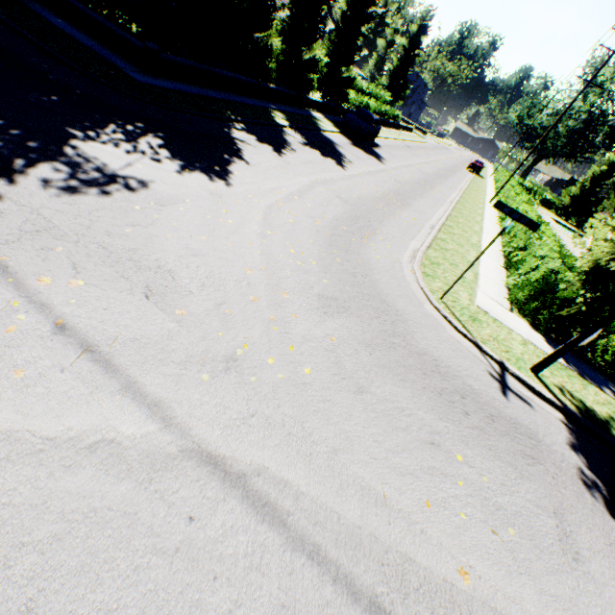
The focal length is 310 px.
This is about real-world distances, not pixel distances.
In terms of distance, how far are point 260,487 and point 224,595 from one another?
2.66 feet

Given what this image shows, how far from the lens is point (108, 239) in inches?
182

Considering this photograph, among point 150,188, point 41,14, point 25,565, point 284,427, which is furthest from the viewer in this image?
point 41,14

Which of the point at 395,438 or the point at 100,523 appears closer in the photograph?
the point at 100,523

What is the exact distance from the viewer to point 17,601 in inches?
77.4

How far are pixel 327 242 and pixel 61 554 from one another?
6.79 metres

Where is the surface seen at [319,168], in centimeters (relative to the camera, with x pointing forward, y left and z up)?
(1234, -48, 557)

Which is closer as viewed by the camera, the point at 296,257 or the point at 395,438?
the point at 395,438

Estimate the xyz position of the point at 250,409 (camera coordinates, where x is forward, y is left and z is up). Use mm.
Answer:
(3572, 664, -1189)

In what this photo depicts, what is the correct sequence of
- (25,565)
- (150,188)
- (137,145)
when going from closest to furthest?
1. (25,565)
2. (150,188)
3. (137,145)

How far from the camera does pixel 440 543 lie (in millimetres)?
3357

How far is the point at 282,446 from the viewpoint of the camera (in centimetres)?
342

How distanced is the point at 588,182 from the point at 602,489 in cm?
6054

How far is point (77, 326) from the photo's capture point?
3.45 metres

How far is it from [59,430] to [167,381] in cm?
98

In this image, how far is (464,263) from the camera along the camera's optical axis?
10.8 m

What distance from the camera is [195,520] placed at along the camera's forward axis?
8.63 feet

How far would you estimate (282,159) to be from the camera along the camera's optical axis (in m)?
11.1

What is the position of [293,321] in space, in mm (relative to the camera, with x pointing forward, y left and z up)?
(4996, 226, -226)

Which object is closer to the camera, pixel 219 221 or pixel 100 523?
pixel 100 523

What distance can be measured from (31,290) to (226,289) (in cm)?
232

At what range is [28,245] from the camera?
156 inches

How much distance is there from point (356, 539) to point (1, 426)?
3325 mm
